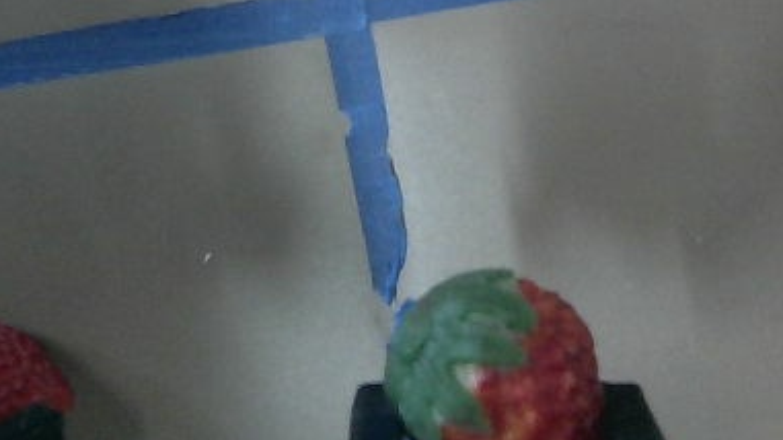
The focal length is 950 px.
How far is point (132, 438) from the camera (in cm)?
21.8
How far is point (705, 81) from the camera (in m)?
0.18
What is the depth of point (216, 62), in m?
0.20
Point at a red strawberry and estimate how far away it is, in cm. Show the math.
Position in the image: (494, 385)
Edge pixels: (414, 437), (585, 323)
Span in pixels = √((585 − 414)² + (437 − 323)²) = 206 px
Physical span ≈ 3.0 cm
Depth = focal length × physical span ÷ span in pixels = 950 × 3.0 ÷ 206 = 13.8 cm
